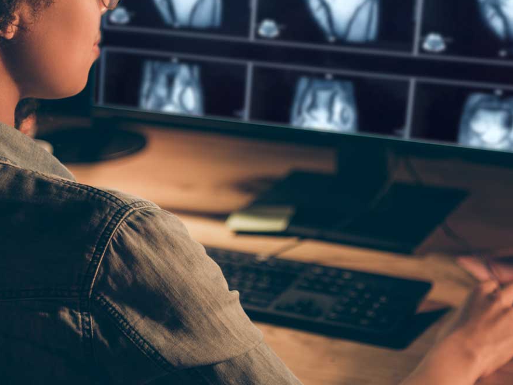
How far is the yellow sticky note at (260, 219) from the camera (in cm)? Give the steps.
Edge pixels: (226, 219), (290, 219)
Actual size ≈ 9.9 cm
Size in pixels = 290 - 226 = 64 px
Focal length ≈ 850 px
Distance from the camera = focal length * actual size / size in pixels = 850 * 9.9 / 64 = 131.5 cm
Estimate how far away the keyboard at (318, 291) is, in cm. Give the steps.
Edge pixels: (206, 251), (431, 288)
Actual size ≈ 28.0 cm
Size in pixels = sqrt((431 - 206)^2 + (288 - 251)^2) = 228 px
Distance from the camera = focal length * actual size / size in pixels = 850 * 28.0 / 228 = 104.4 cm
